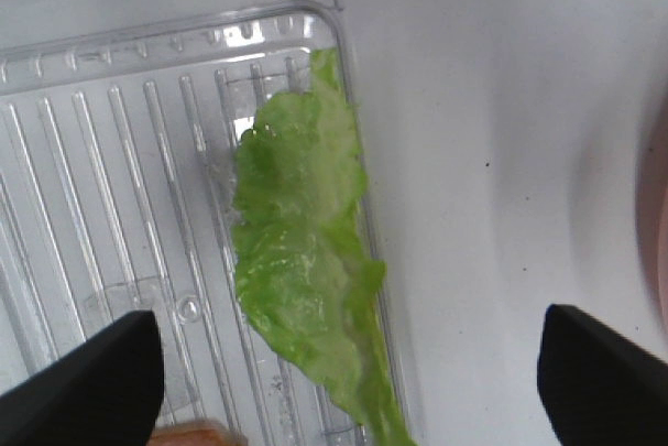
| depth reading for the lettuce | 17.2cm |
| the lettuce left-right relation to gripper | left |
